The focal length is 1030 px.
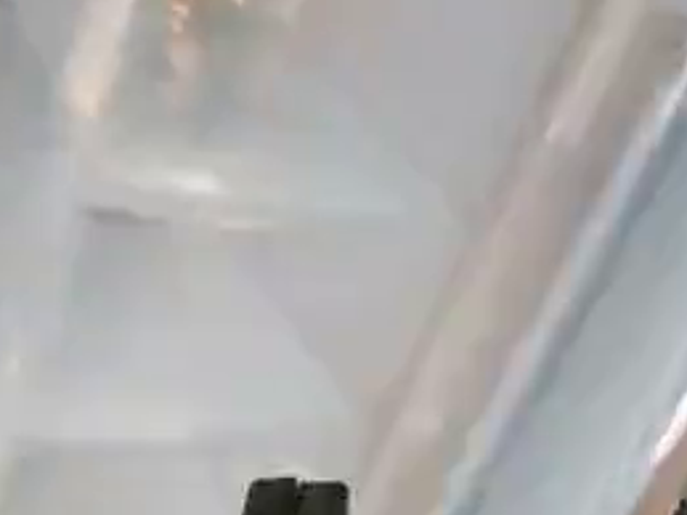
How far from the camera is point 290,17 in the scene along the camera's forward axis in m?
0.188

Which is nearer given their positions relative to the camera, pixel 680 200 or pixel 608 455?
pixel 680 200

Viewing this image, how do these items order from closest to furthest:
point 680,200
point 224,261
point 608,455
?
1. point 224,261
2. point 680,200
3. point 608,455

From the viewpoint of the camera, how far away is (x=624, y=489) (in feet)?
0.865

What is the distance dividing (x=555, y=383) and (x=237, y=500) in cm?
8.3

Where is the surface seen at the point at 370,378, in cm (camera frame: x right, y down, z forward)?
(0.6, 2.8, 24.7)

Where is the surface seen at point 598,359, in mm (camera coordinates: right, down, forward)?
(62, 25, 252)

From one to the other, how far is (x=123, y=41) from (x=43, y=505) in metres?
0.105

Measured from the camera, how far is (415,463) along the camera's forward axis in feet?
0.875

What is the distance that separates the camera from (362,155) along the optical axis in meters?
0.214

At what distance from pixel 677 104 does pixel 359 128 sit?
0.075 m

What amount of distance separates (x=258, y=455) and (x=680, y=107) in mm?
125

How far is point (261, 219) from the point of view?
0.207 metres

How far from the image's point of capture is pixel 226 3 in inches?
6.98

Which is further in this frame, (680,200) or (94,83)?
(680,200)

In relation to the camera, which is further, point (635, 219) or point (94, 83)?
point (635, 219)

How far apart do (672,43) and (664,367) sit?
0.249 feet

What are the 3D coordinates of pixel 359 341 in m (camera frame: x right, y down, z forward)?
(0.004, 0.019, 0.240)

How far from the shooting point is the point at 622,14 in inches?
8.48

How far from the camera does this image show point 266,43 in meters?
0.188

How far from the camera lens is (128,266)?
0.194m

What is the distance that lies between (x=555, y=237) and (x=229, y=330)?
8.0 centimetres

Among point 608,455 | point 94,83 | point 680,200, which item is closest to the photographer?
point 94,83
